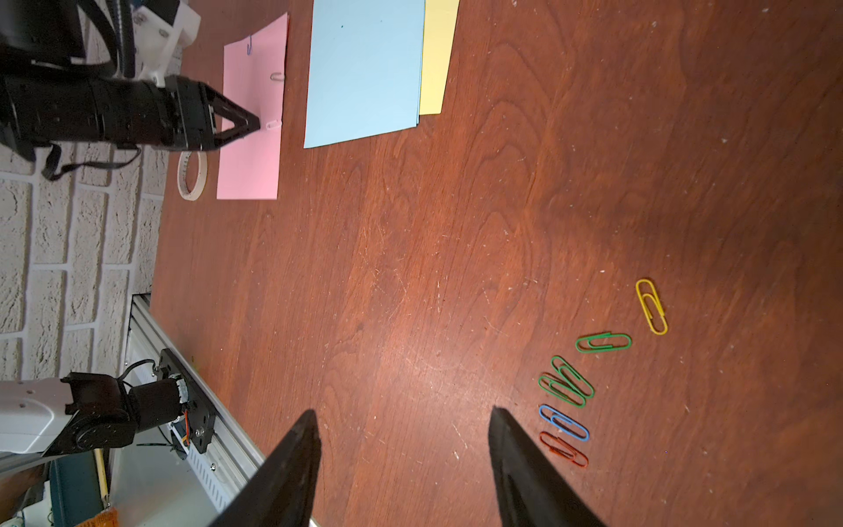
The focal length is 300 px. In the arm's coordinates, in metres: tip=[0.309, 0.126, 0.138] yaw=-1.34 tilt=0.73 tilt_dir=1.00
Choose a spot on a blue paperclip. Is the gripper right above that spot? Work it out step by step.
Blue paperclip: pixel (557, 414)
Where the gripper would land: (507, 344)
Gap right in the image ≈ 0.031 m
Gap up in the image ≈ -0.037 m
Image right, in the arm's axes = (cos(yaw), sin(yaw)) = (cos(-1.34), sin(-1.34)) = (0.229, -0.973)
Image up, in the arm's axes = (-sin(yaw), cos(yaw)) = (0.973, 0.229)
Move = gap right × image right + gap up × image up = 0.031 × (0.229, -0.973) + (-0.037) × (0.973, 0.229) = (-0.029, -0.039) m
Target = tip + move = (0.309, 0.126) + (-0.029, -0.039) = (0.280, 0.087) m
Distance to move = √((-0.029)² + (-0.039)²) = 0.049 m
Lined up (within 0.02 m)? 0.049 ≥ 0.02, so no
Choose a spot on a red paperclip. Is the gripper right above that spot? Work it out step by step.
Red paperclip: pixel (557, 451)
Where the gripper would land: (507, 344)
Gap right in the image ≈ 0.030 m
Gap up in the image ≈ -0.059 m
Image right, in the arm's axes = (cos(yaw), sin(yaw)) = (cos(-1.34), sin(-1.34)) = (0.229, -0.973)
Image up, in the arm's axes = (-sin(yaw), cos(yaw)) = (0.973, 0.229)
Move = gap right × image right + gap up × image up = 0.030 × (0.229, -0.973) + (-0.059) × (0.973, 0.229) = (-0.051, -0.043) m
Target = tip + move = (0.309, 0.126) + (-0.051, -0.043) = (0.258, 0.083) m
Distance to move = √((-0.051)² + (-0.043)²) = 0.067 m
Lined up (within 0.02 m)? 0.067 ≥ 0.02, so no
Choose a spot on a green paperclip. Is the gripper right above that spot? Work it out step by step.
Green paperclip: pixel (592, 348)
Where the gripper would land: (507, 344)
Gap right in the image ≈ 0.050 m
Gap up in the image ≈ 0.004 m
Image right, in the arm's axes = (cos(yaw), sin(yaw)) = (cos(-1.34), sin(-1.34)) = (0.229, -0.973)
Image up, in the arm's axes = (-sin(yaw), cos(yaw)) = (0.973, 0.229)
Move = gap right × image right + gap up × image up = 0.050 × (0.229, -0.973) + 0.004 × (0.973, 0.229) = (0.015, -0.048) m
Target = tip + move = (0.309, 0.126) + (0.015, -0.048) = (0.324, 0.078) m
Distance to move = √(0.015² + (-0.048)²) = 0.050 m
Lined up (within 0.02 m)? 0.050 ≥ 0.02, so no
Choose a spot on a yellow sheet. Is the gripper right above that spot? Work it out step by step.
Yellow sheet: pixel (431, 64)
Where the gripper would land: (507, 344)
Gap right in the image ≈ -0.057 m
Gap up in the image ≈ 0.203 m
Image right, in the arm's axes = (cos(yaw), sin(yaw)) = (cos(-1.34), sin(-1.34)) = (0.229, -0.973)
Image up, in the arm's axes = (-sin(yaw), cos(yaw)) = (0.973, 0.229)
Move = gap right × image right + gap up × image up = -0.057 × (0.229, -0.973) + 0.203 × (0.973, 0.229) = (0.184, 0.102) m
Target = tip + move = (0.309, 0.126) + (0.184, 0.102) = (0.493, 0.228) m
Distance to move = √(0.184² + 0.102²) = 0.210 m
Lined up (within 0.02 m)? 0.210 ≥ 0.02, so no
